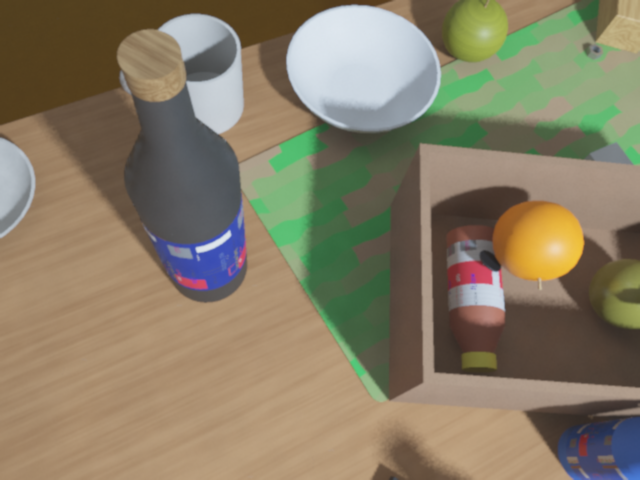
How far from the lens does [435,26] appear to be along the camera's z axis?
0.687 m

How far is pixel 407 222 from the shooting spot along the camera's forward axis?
49.5 centimetres

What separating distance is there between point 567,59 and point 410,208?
355 millimetres

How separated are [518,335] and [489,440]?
0.103 metres

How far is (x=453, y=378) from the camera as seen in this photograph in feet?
1.311

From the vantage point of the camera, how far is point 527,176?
19.63 inches

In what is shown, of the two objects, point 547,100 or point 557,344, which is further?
point 547,100

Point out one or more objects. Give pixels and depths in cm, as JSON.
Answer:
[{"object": "coin", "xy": [490, 261], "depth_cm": 50.3}, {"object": "bowl", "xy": [363, 69], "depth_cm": 64.3}]

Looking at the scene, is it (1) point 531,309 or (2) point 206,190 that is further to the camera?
(1) point 531,309

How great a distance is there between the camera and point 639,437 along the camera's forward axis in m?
0.408

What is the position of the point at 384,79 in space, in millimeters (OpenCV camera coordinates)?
(74, -185, 640)

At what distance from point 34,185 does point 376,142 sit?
0.350 m

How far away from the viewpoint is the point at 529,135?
2.080 ft

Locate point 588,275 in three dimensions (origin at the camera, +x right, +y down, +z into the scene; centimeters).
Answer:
(27.6, 3.6, 57.0)

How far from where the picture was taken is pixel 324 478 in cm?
48.0

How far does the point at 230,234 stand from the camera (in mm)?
413

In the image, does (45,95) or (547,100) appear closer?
(547,100)

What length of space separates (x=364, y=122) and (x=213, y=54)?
0.586 ft
